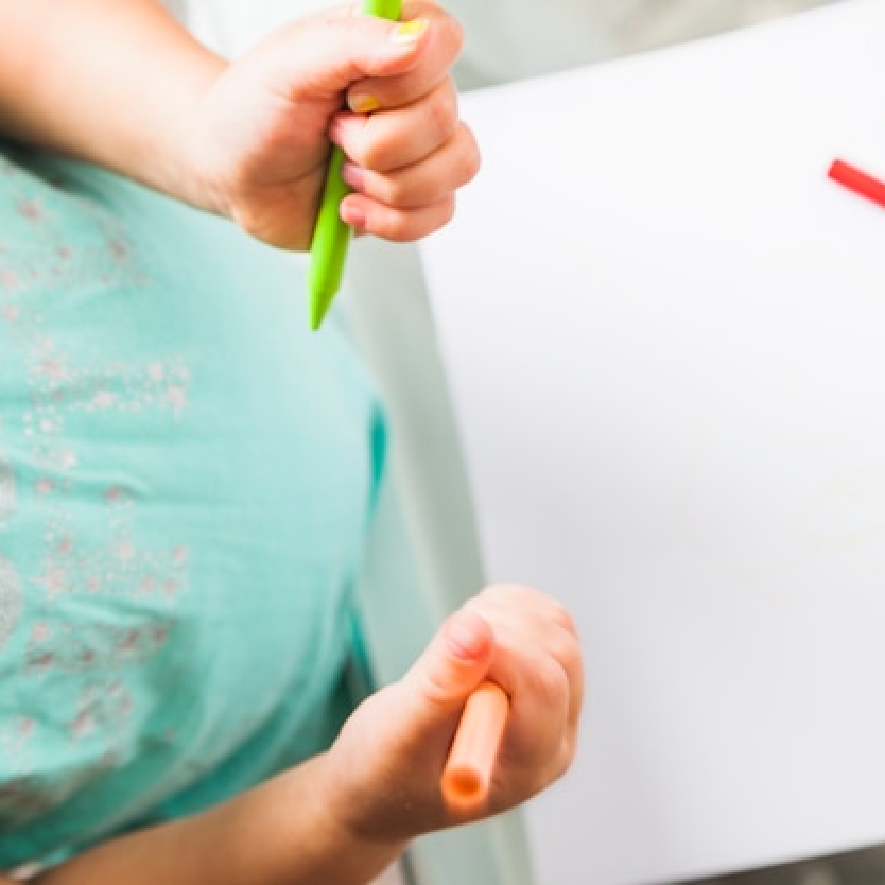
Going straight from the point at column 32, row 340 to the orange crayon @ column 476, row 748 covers 9.1 inches.
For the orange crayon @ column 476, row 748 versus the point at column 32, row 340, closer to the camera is the orange crayon @ column 476, row 748.
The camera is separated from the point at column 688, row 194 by 26.7 inches.
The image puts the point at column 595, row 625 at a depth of 26.5 inches.
